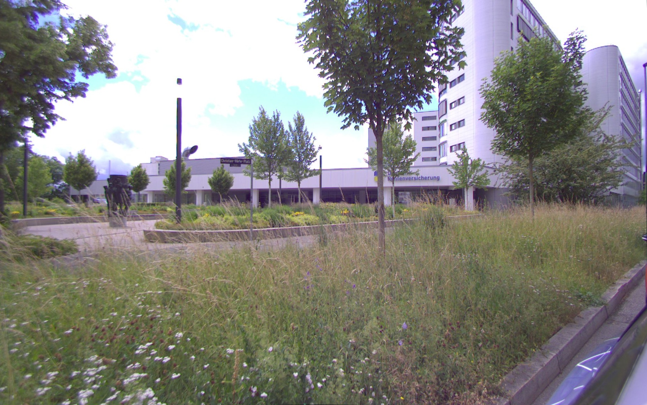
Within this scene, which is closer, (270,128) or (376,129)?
(376,129)

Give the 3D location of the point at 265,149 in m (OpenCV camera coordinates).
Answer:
(-3.21, -2.82, 20.03)

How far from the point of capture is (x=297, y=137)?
22542mm

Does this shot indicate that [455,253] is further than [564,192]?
No

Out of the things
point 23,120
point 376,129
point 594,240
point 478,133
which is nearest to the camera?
point 376,129

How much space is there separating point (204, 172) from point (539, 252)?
165ft

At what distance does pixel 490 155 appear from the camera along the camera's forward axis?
44991mm

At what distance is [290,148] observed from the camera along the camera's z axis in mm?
19695

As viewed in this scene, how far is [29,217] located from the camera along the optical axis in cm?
2285

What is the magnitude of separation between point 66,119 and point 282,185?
35.8m

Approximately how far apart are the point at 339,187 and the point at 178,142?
35508 millimetres

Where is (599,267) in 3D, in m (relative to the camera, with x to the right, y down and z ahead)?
(4.95, 1.16, 5.90)

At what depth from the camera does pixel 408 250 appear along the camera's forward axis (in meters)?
6.49

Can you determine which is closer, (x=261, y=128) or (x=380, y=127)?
(x=380, y=127)

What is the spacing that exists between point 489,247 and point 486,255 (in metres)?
0.37

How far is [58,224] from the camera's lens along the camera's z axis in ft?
75.4

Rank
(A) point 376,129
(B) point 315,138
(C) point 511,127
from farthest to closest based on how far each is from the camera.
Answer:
(B) point 315,138
(C) point 511,127
(A) point 376,129

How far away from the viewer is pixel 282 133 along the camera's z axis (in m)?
20.2

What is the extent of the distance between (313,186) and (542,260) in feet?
135

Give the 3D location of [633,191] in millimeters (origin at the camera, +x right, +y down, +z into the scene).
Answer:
(67603, -1513, 72013)

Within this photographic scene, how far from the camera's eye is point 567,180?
17.5 meters

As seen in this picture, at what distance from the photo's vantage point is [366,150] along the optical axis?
2137 centimetres

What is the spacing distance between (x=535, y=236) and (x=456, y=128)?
48.7 metres
